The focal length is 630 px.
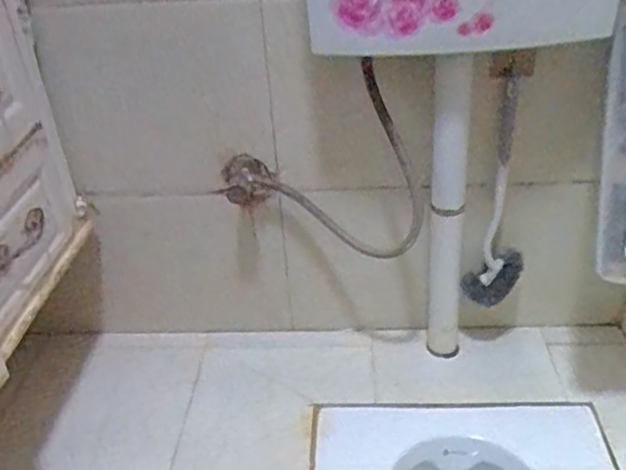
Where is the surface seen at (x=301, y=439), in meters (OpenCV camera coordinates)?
(-0.018, 0.311, 0.961)

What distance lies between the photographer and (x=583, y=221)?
3.329ft

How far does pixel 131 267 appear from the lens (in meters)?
1.116

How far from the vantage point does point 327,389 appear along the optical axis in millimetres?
1028

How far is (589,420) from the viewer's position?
96.1 cm

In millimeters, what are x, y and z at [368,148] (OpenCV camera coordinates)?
(83, -129, 943)

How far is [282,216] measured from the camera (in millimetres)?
1037

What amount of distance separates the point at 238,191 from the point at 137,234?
0.217 metres

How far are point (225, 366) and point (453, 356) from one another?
1.291 ft

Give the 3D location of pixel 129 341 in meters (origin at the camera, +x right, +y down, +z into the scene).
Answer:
(-0.340, 0.198, 1.170)

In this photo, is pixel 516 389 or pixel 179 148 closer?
pixel 516 389

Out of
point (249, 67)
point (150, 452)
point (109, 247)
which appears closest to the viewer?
point (249, 67)

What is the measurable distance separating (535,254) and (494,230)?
0.314 ft

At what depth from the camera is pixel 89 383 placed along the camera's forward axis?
109.3 cm

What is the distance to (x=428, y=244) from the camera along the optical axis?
3.326ft

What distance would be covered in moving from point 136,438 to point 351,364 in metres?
0.367

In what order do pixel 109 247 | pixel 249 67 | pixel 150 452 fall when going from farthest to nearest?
pixel 109 247 → pixel 150 452 → pixel 249 67

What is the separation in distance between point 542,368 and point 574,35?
555 millimetres

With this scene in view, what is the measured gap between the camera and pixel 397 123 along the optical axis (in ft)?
2.817

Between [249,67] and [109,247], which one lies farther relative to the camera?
[109,247]

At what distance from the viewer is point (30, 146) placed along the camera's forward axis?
840 millimetres

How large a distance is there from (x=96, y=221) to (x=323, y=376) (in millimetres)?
451

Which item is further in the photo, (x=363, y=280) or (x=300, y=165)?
(x=363, y=280)
